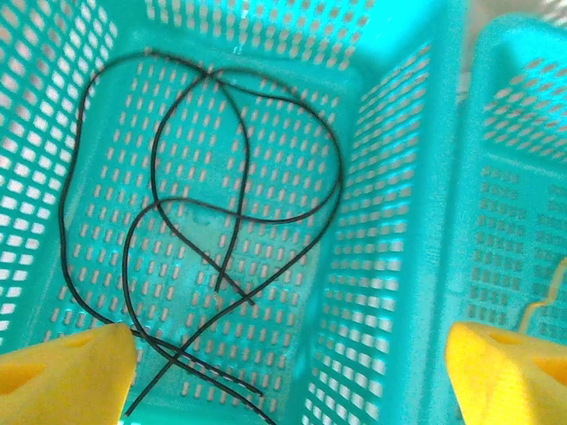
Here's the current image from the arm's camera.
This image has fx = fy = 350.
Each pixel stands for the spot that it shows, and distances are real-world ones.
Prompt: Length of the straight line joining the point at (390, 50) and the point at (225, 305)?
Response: around 221 millimetres

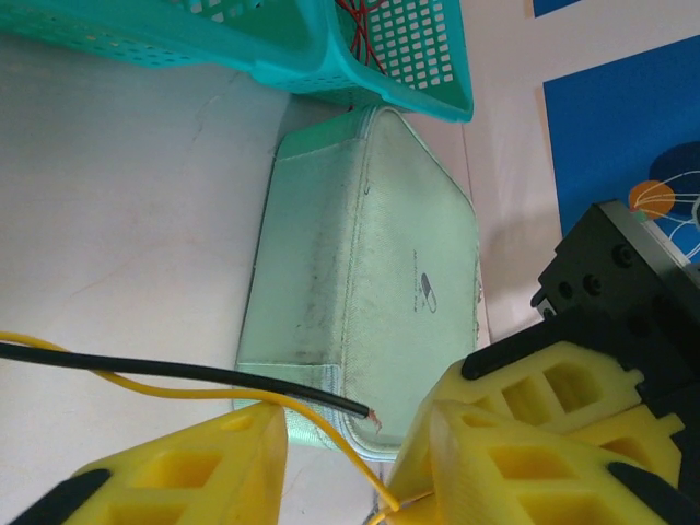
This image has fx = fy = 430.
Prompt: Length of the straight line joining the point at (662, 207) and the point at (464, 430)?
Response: around 760 millimetres

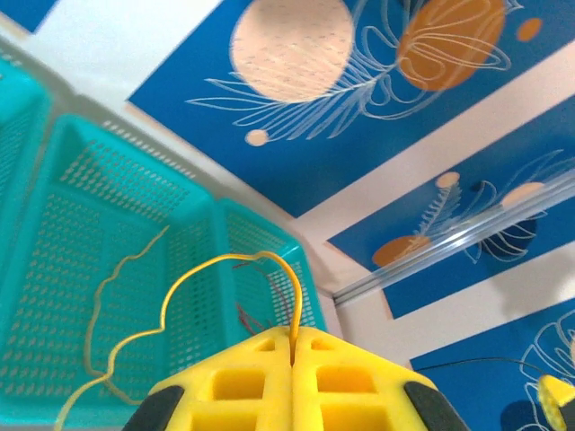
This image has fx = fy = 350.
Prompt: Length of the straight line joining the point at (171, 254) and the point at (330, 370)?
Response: around 544 millimetres

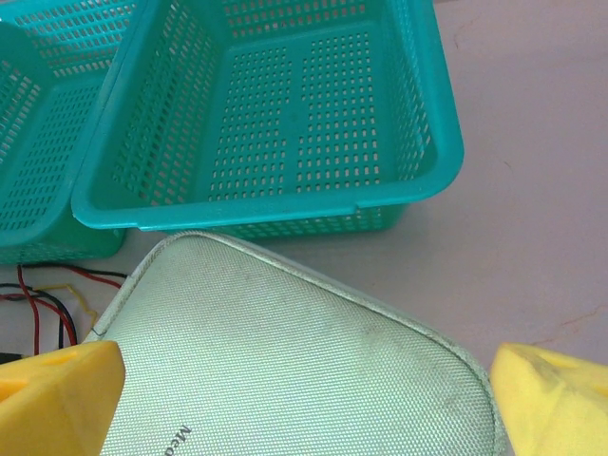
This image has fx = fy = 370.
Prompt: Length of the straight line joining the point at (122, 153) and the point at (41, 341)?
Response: around 190 millimetres

